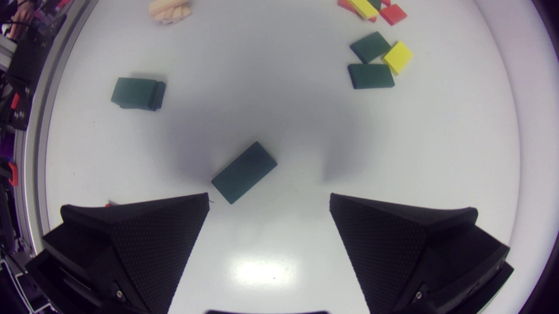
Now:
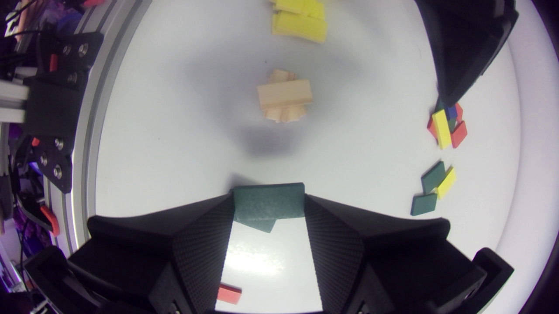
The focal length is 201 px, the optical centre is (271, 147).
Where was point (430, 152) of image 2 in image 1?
[354, 23]
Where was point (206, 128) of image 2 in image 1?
[119, 48]
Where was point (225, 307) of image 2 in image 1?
hidden
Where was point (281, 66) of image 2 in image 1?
out of view
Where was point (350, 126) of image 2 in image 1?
[235, 10]
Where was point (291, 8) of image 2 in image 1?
out of view
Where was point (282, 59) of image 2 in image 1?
out of view
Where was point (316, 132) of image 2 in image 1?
[200, 22]
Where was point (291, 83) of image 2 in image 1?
out of view
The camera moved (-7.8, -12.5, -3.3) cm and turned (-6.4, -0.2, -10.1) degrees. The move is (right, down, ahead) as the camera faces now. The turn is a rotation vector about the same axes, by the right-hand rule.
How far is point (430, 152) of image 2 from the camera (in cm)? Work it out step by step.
Same point in image 1: (354, 23)
Lens distortion: too large to triangulate
Estimated depth: about 17.3 cm
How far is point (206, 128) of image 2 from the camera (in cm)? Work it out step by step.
Same point in image 1: (119, 48)
Lens distortion: too large to triangulate
Estimated depth: about 15.9 cm
